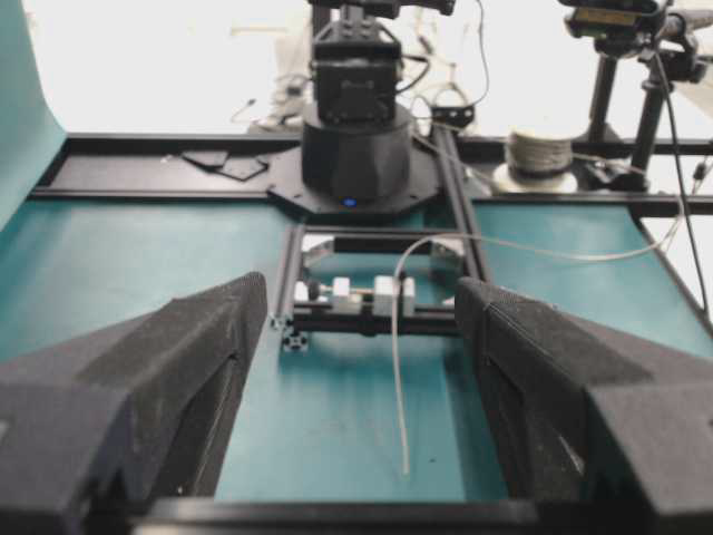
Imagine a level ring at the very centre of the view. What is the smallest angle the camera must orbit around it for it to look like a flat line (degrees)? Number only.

33

